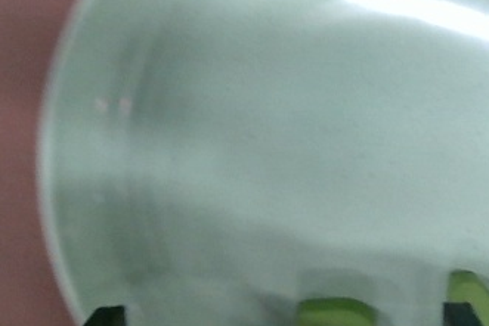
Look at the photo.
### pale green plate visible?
Yes

